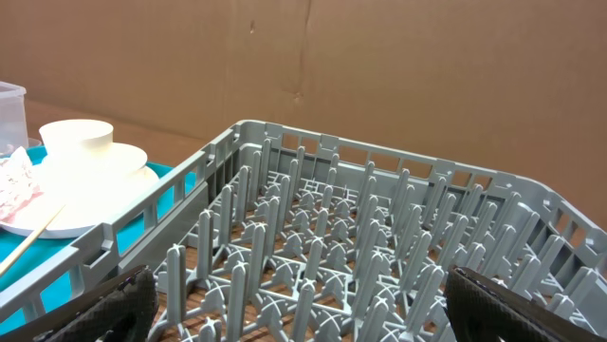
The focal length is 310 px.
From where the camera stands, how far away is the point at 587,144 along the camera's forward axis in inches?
19.45

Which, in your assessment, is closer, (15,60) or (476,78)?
(476,78)

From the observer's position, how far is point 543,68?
0.473 m

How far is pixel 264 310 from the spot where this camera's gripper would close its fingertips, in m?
0.198

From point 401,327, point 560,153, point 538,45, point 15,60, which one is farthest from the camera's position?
point 15,60

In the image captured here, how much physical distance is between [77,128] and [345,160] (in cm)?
39.1

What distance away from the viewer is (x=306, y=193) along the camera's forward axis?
1.550ft

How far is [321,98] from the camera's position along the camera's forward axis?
0.572 m

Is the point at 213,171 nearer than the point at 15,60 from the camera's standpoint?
Yes

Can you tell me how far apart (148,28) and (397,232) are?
597 mm

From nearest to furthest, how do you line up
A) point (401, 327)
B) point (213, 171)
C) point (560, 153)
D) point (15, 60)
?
point (401, 327) < point (213, 171) < point (560, 153) < point (15, 60)

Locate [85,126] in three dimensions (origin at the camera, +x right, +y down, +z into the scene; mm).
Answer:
(-283, -56, 403)

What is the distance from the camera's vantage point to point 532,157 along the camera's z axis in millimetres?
518

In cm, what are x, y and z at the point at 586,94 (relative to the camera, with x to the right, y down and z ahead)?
(44.2, -11.6, 47.2)

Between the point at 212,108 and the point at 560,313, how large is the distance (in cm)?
59.9

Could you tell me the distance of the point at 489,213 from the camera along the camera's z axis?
16.47 inches

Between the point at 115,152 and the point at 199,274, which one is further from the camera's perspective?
the point at 115,152

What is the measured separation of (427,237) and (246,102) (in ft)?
1.425

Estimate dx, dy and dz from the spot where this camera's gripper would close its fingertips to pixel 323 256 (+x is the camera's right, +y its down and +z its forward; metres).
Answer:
(0.028, 0.071, 0.278)

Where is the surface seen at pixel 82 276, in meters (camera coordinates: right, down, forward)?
(-0.152, 0.075, 0.212)

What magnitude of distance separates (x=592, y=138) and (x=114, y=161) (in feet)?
2.348

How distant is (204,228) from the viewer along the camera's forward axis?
281 mm

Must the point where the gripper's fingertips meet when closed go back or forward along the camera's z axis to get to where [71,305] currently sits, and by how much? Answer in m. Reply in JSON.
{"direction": "back", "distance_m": 0.028}

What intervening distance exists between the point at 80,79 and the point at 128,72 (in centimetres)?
13.5

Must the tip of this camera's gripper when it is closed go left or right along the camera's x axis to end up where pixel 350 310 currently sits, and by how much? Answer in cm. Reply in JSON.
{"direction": "right", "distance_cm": 4.9}

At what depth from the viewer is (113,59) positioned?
2.128ft

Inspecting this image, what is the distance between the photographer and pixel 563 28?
451 mm
